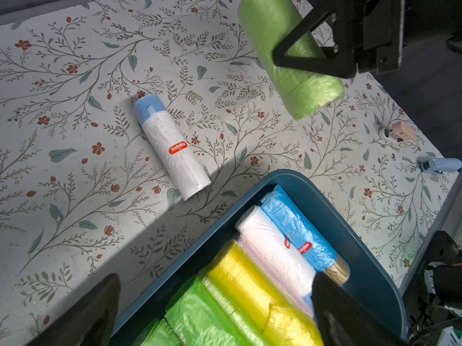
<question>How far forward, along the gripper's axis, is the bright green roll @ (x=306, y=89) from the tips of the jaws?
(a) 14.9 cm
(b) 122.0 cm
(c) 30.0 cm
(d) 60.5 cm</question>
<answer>(a)</answer>
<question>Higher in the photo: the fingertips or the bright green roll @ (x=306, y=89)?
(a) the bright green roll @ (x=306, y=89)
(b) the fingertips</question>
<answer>(a)</answer>
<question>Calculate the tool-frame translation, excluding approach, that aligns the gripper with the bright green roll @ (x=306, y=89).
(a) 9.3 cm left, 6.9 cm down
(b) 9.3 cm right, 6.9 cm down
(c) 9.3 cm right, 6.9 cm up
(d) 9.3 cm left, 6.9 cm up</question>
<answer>(c)</answer>
